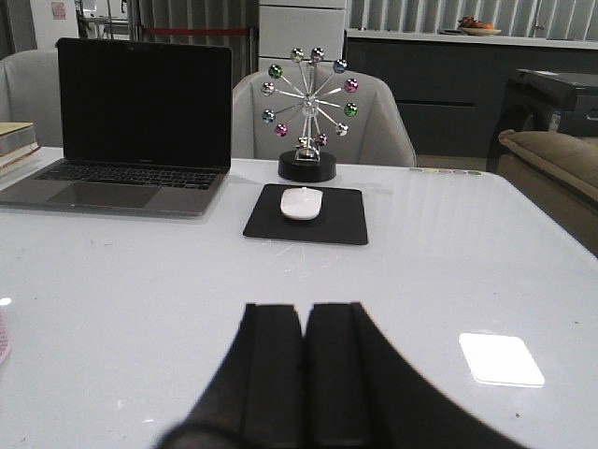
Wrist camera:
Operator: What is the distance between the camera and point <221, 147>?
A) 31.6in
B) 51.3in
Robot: A) 31.6in
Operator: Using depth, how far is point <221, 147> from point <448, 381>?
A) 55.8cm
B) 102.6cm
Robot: A) 55.8cm
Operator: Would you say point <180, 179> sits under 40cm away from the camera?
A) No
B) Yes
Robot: A) No
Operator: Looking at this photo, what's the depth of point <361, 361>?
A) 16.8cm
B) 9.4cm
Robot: B) 9.4cm
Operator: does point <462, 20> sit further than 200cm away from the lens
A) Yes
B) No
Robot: A) Yes
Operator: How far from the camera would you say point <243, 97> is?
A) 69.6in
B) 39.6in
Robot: B) 39.6in
